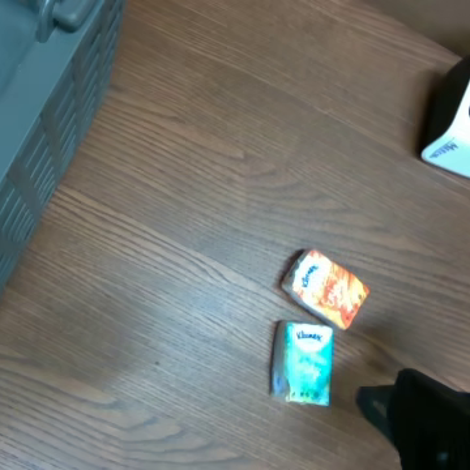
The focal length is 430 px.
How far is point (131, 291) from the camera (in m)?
0.418
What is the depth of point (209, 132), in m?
0.458
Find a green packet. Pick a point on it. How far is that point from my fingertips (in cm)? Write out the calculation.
Where the fingertips would meet: pixel (183, 386), depth ≈ 9.5 cm
Green packet: pixel (303, 346), depth ≈ 40.7 cm
Ahead = object depth - fingertip depth = 40.7 - 9.5 = 31.2 cm
Right of the fingertips ≈ 11.2 cm
Down from the fingertips ≈ 7.2 cm
Distance = √(ahead² + right² + down²) = √(31.2² + 11.2² + 7.2²) = 33.9 cm
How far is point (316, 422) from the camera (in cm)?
42.7
